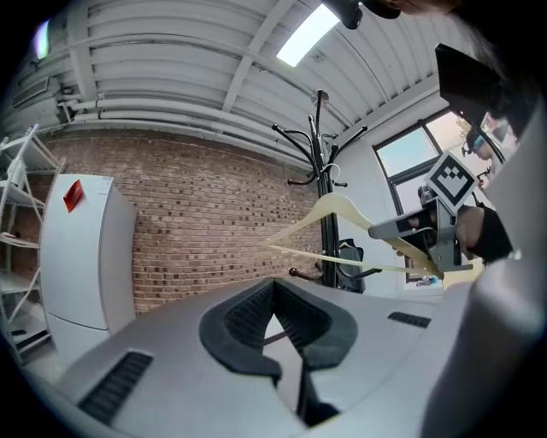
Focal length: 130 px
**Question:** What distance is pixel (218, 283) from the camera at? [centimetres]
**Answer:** Around 114.1 centimetres.

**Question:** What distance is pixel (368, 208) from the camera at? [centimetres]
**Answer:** Around 165.2 centimetres.

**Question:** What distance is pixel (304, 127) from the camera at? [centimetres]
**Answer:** Around 179.8 centimetres.

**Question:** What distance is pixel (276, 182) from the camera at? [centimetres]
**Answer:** Around 185.7 centimetres.

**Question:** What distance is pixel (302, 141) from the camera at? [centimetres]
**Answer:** Around 208.5 centimetres.

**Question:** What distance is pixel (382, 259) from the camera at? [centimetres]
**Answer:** Around 140.2 centimetres.

